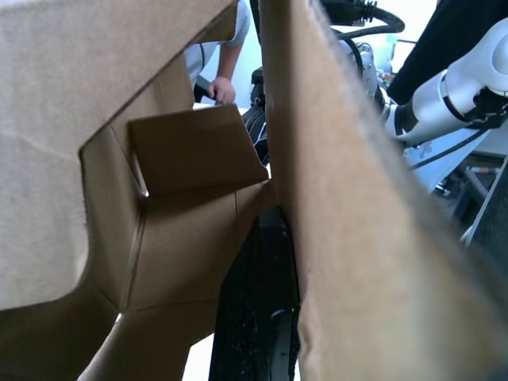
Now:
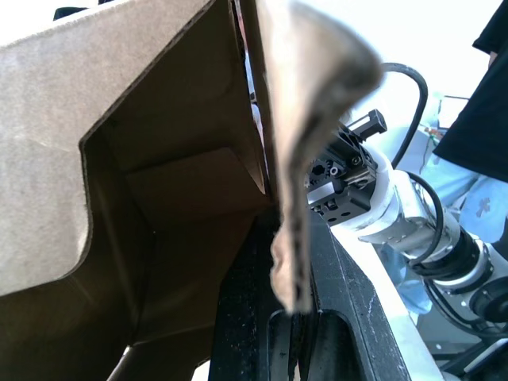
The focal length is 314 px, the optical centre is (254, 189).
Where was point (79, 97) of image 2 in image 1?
moved
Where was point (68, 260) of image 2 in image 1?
on the gripper
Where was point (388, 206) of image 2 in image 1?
hidden
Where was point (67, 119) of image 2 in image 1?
moved
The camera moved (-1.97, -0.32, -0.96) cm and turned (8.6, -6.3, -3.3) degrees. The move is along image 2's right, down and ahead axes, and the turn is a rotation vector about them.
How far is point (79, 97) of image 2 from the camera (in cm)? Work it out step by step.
Match in image 1: it moved, so can't triangulate
Depth ≈ 4.9 cm
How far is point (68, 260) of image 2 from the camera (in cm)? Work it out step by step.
Match in image 1: it moves with the camera, so can't triangulate
Depth ≈ 5.4 cm
